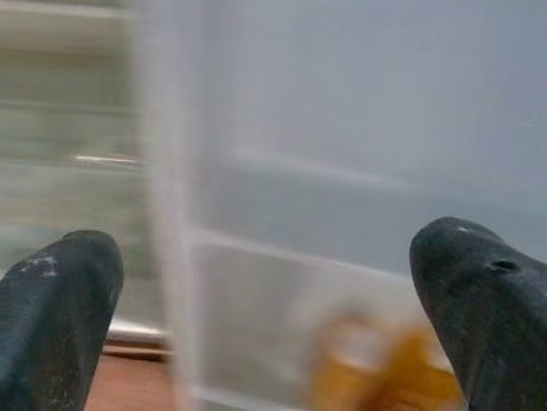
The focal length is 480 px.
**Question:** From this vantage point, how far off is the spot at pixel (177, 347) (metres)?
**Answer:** 0.397

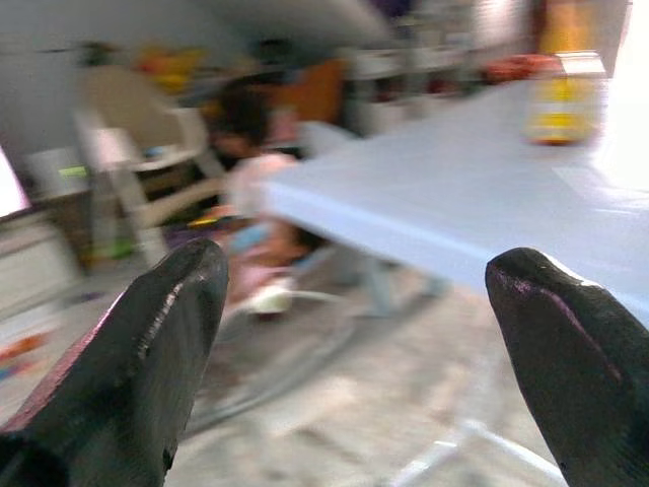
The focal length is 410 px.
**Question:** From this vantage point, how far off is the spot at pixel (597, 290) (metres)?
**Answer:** 0.073

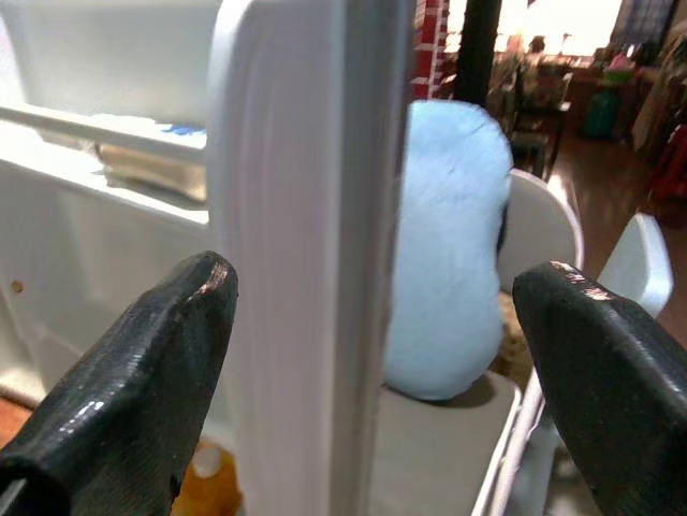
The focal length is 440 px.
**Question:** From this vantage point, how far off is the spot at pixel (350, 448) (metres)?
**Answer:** 0.357

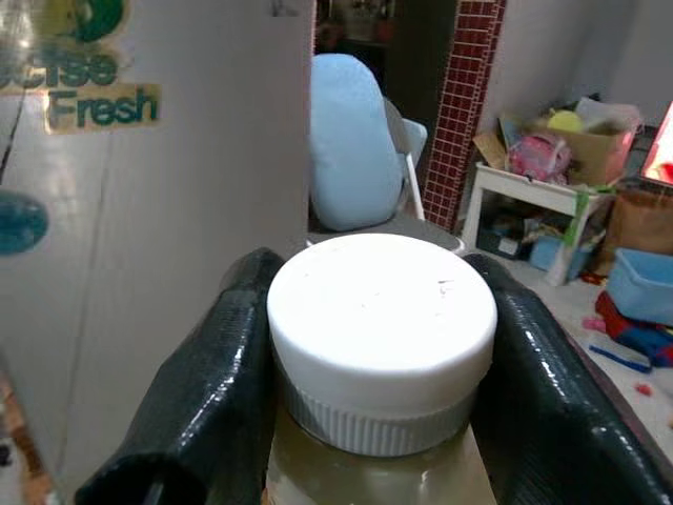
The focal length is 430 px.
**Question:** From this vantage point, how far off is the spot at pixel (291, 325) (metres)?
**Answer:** 0.062

